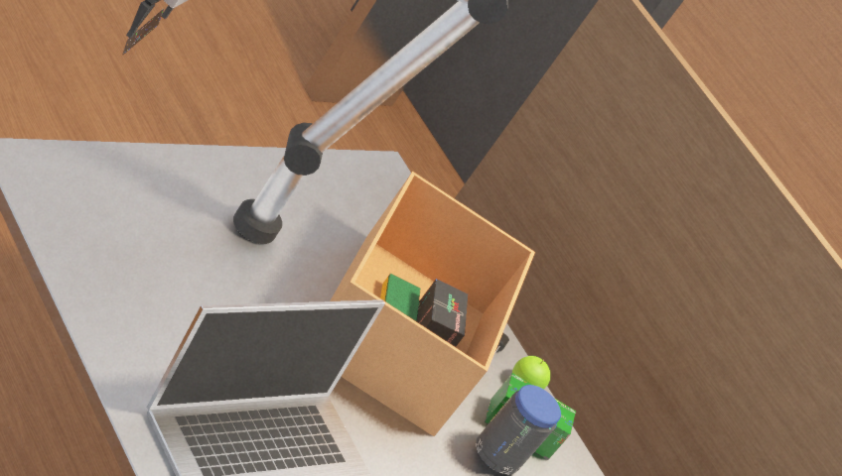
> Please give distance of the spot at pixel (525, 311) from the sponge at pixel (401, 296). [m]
0.55
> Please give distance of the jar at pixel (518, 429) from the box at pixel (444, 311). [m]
0.27
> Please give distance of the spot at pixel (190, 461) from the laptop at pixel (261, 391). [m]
0.19
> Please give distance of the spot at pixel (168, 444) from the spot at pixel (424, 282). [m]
0.76
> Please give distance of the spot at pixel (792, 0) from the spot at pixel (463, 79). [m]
2.64
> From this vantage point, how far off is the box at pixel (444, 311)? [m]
2.96
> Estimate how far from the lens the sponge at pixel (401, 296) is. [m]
3.01
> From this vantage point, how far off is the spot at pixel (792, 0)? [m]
6.87
